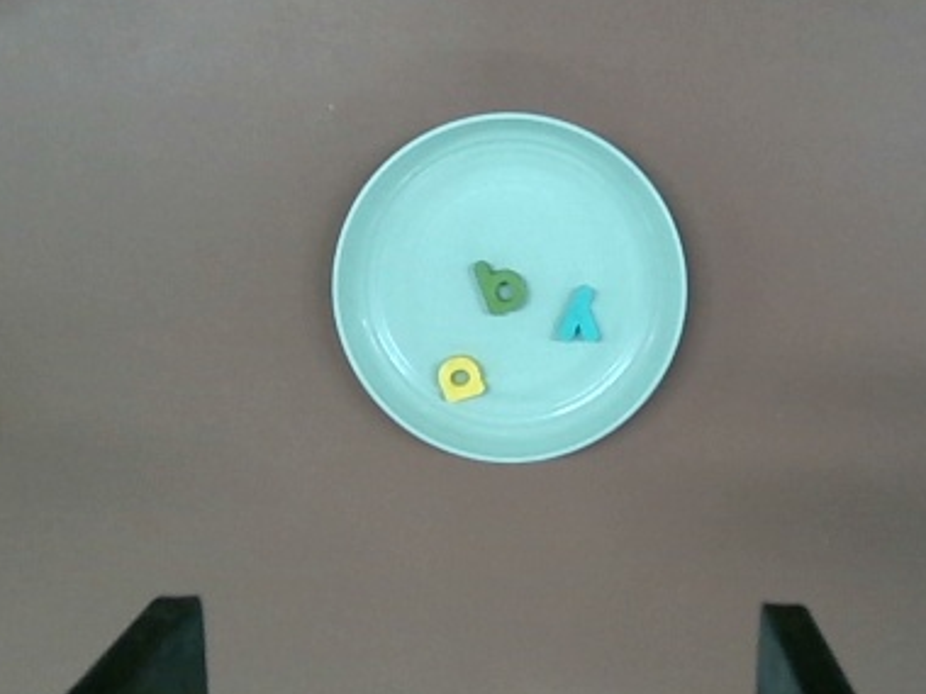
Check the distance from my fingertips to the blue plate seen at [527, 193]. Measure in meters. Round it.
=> 0.39
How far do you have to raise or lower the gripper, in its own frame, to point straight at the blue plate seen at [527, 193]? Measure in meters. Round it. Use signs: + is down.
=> -0.07
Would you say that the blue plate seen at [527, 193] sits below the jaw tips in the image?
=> no
